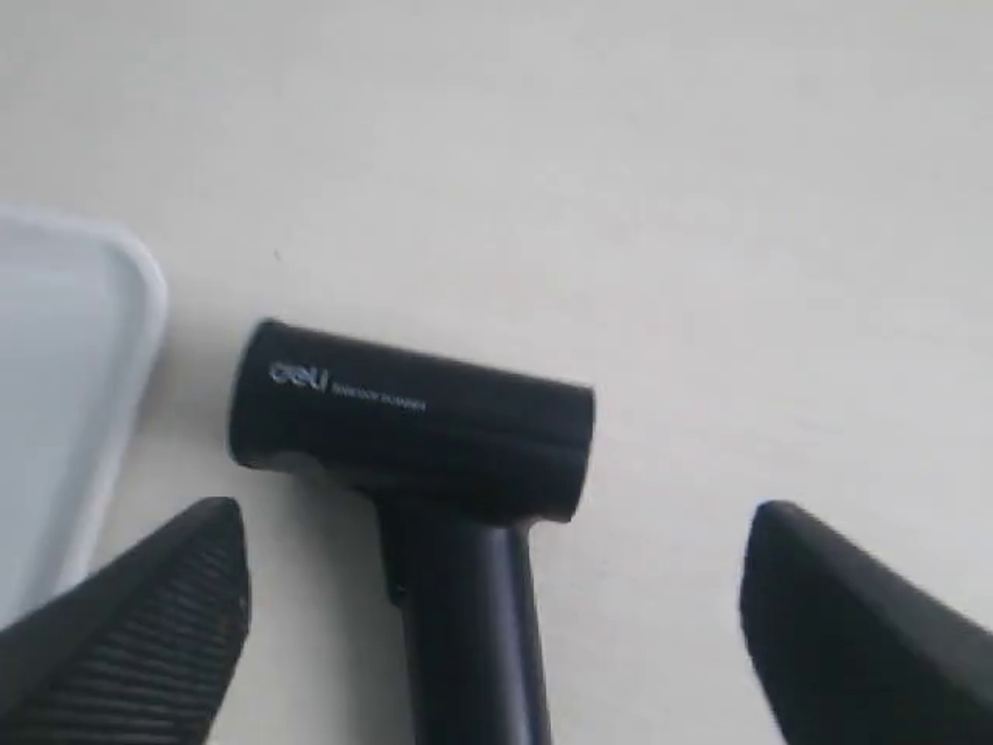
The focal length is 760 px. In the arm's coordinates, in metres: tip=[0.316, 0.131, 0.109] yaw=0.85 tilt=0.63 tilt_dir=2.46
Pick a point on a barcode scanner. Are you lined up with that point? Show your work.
Barcode scanner: at (416, 427)
Spot straight below the gripper: (493, 552)
Gap right in the image ≈ -0.021 m
Gap up in the image ≈ 0.032 m
Image right, in the arm's axes = (cos(yaw), sin(yaw)) = (cos(0.85), sin(0.85)) = (0.660, 0.751)
Image up, in the arm's axes = (-sin(yaw), cos(yaw)) = (-0.751, 0.660)
Move = gap right × image right + gap up × image up = -0.021 × (0.660, 0.751) + 0.032 × (-0.751, 0.660) = (-0.038, 0.005) m
Target = tip + move = (0.316, 0.131) + (-0.038, 0.005) = (0.278, 0.136) m
Length of the move = √((-0.038)² + 0.005²) = 0.038 m
Lined up (within 0.02 m)? 0.038 ≥ 0.02, so no
